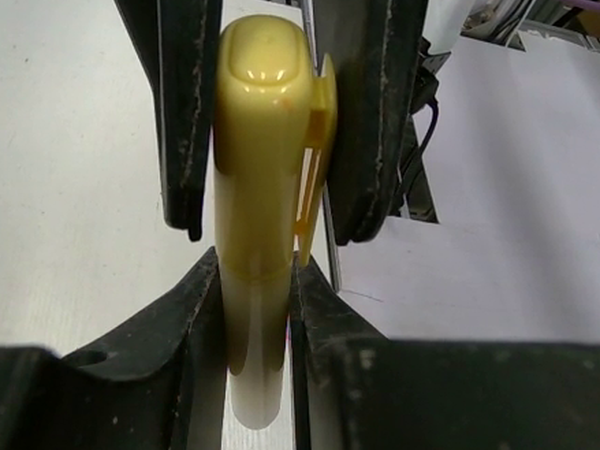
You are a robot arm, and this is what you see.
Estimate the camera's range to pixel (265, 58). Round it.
It's about 8 cm away.
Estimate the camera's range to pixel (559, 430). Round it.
It's about 3 cm away.
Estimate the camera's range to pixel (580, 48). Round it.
It's about 89 cm away.
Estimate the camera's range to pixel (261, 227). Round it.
It's about 9 cm away.
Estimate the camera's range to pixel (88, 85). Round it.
It's about 52 cm away.
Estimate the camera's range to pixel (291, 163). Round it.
It's about 8 cm away.
